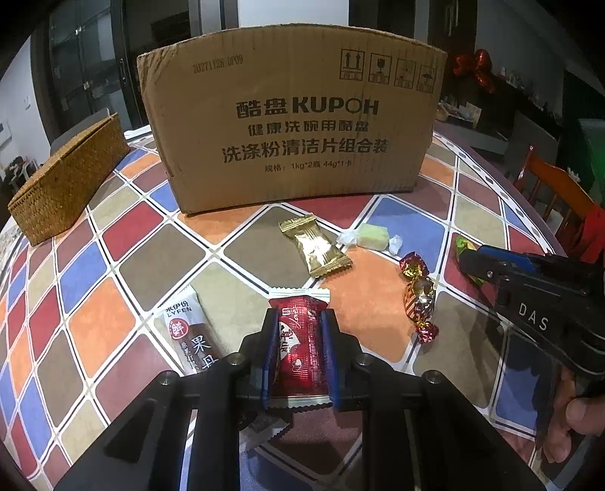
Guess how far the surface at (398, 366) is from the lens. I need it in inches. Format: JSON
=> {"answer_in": 4.5}
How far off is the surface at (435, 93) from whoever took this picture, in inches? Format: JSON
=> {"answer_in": 5.1}
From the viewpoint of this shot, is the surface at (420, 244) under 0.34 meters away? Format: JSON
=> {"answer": true}
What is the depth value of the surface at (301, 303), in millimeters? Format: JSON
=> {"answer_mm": 114}
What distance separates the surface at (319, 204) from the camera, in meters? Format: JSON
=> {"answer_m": 0.204}
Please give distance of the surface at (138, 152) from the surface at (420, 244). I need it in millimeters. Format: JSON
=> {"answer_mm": 484}
